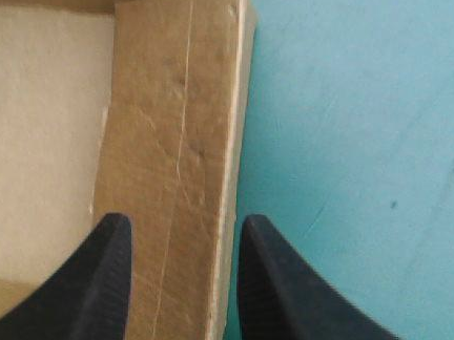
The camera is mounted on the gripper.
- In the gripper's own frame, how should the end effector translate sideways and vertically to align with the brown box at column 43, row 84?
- Left by 85mm, then down by 22mm.
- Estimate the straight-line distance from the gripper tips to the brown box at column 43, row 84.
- Around 221mm.
